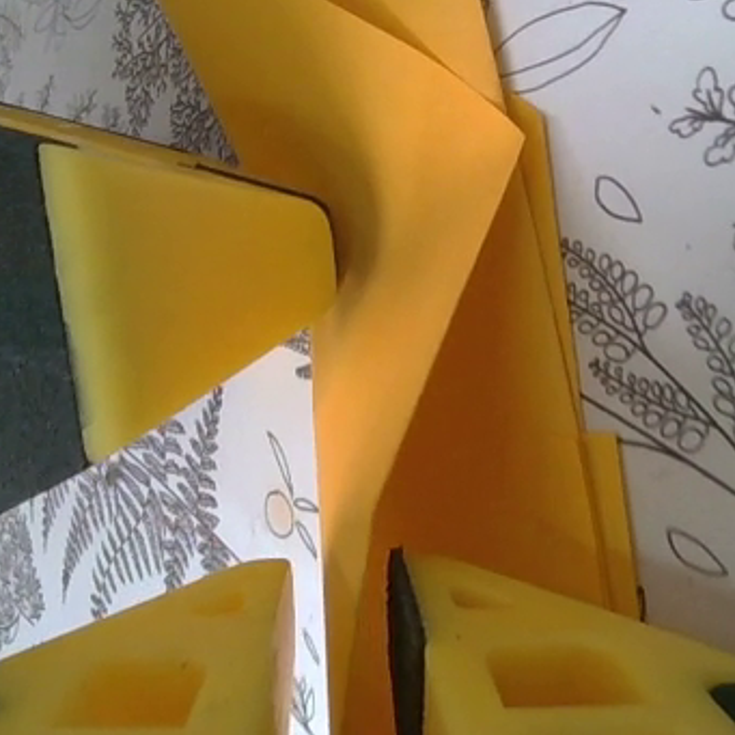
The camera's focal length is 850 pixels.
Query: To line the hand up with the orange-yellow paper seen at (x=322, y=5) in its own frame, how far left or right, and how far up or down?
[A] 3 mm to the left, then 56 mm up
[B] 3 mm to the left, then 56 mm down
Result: A
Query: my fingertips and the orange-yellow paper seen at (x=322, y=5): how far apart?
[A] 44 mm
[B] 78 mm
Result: B
